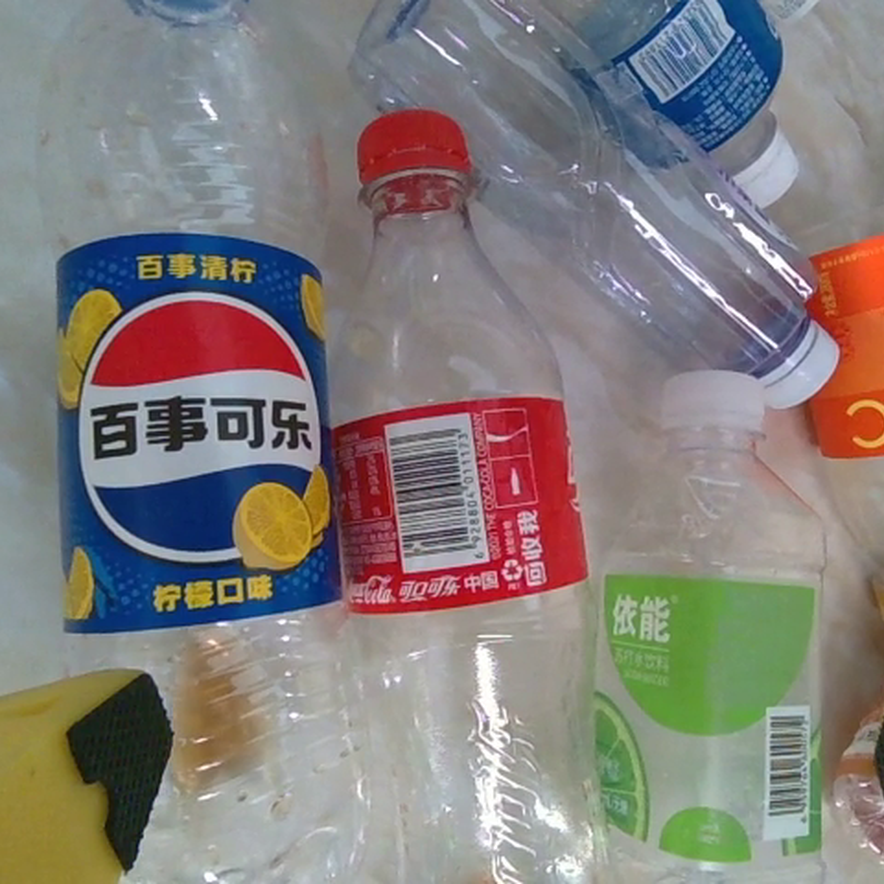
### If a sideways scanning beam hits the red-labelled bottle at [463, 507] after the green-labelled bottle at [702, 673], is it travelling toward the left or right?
left

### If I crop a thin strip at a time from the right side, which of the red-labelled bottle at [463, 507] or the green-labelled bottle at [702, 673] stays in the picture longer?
the red-labelled bottle

